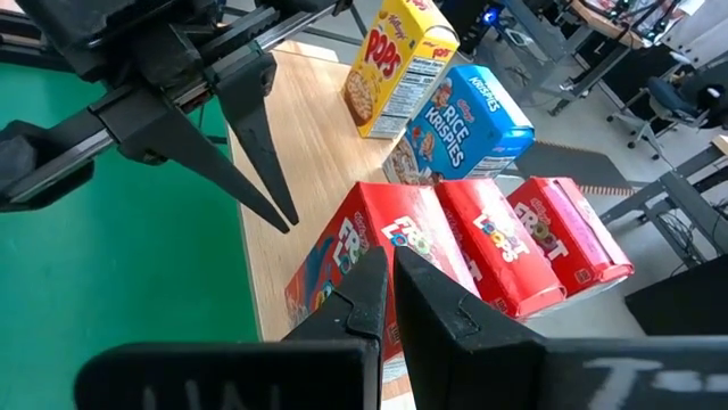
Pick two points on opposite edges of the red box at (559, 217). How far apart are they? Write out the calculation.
Actual span ≈ 7.4 cm
Edges: (535, 178), (604, 287)
Span in pixels = √((604 − 535)² + (287 − 178)²) = 129 px
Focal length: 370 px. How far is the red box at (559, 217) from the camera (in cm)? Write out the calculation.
Distance = focal length × actual span / span in pixels = 370 × 7.4 / 129 = 21.2 cm
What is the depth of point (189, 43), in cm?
14.4
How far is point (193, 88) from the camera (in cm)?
16.8
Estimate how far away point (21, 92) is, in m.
0.401
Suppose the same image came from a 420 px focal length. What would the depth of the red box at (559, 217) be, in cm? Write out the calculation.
Distance = focal length × actual span / span in pixels = 420 × 7.4 / 129 = 24.1 cm
